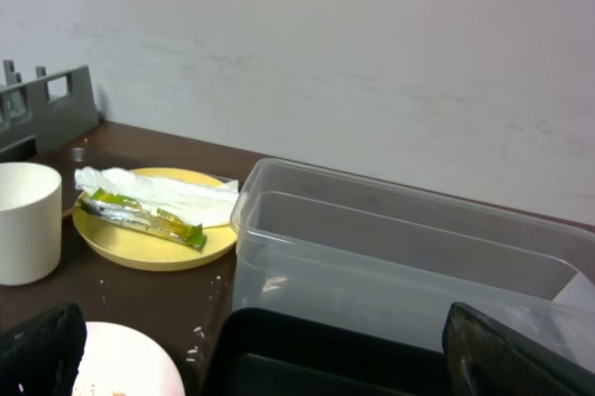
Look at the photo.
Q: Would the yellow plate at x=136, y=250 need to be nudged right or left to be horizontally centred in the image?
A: right
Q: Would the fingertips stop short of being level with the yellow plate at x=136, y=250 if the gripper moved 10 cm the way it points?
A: yes
